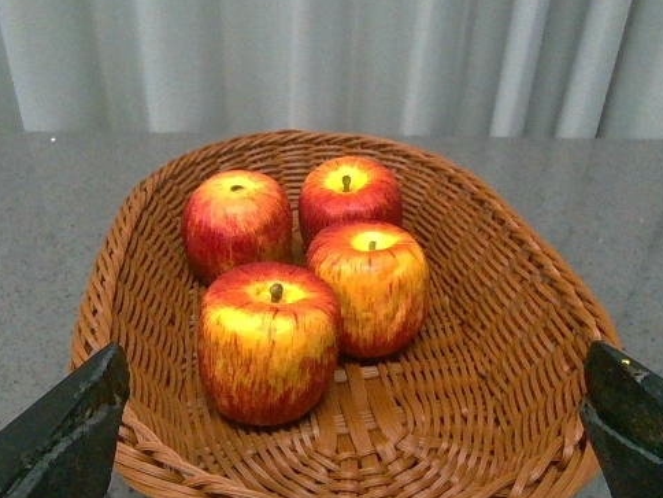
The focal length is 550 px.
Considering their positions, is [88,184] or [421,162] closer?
[421,162]

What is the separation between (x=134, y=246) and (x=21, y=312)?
0.333ft

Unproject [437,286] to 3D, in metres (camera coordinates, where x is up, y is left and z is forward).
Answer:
(-0.024, -0.069, 0.364)

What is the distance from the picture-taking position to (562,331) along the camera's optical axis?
26.1 cm

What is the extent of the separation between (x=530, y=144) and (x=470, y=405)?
44.4cm

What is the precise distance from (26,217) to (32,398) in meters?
0.219

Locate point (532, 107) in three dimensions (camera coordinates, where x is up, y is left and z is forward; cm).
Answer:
(17.2, -24.3, 67.2)

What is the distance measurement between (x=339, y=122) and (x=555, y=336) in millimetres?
464

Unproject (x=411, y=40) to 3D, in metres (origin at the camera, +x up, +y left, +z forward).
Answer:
(0.231, -0.089, 0.606)

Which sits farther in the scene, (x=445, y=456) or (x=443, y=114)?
(x=443, y=114)

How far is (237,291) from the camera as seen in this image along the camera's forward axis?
0.802 ft

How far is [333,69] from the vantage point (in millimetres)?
631

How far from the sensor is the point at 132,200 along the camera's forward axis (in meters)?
0.338

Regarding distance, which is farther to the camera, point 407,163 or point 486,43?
point 486,43

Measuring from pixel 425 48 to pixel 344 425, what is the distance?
466 millimetres

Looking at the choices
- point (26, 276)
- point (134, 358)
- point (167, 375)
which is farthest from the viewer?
point (26, 276)

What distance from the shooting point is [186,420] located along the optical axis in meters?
0.255

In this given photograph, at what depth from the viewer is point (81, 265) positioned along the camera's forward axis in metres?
0.386

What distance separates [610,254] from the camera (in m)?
0.436

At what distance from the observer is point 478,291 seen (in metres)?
0.329

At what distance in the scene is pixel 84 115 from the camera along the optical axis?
64.3cm

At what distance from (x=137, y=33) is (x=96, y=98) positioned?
0.366ft

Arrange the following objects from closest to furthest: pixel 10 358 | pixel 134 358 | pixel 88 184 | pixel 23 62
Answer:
pixel 134 358 → pixel 10 358 → pixel 88 184 → pixel 23 62
